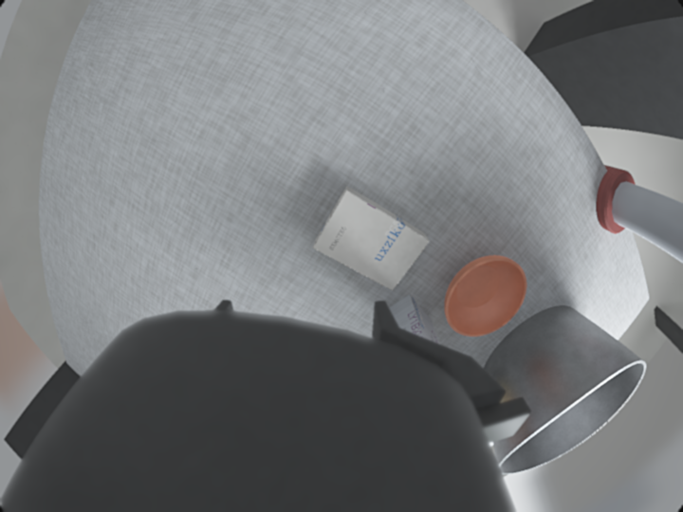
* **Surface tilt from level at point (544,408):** 83°
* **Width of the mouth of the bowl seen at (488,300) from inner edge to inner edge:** 95 millimetres
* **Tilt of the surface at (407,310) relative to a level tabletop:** 90°
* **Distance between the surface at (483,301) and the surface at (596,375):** 167 millimetres
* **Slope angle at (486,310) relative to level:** 38°
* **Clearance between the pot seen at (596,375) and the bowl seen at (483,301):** 56 millimetres
